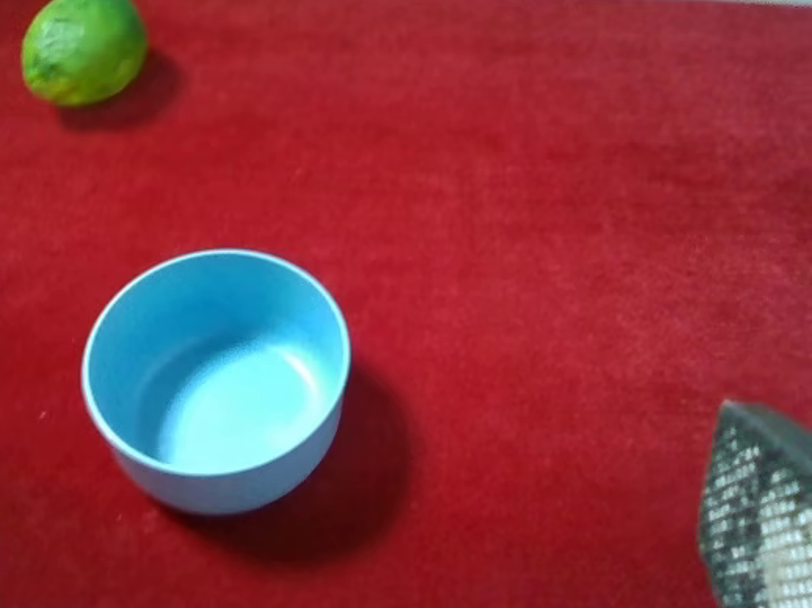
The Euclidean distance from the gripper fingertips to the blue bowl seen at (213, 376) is 35 centimetres.
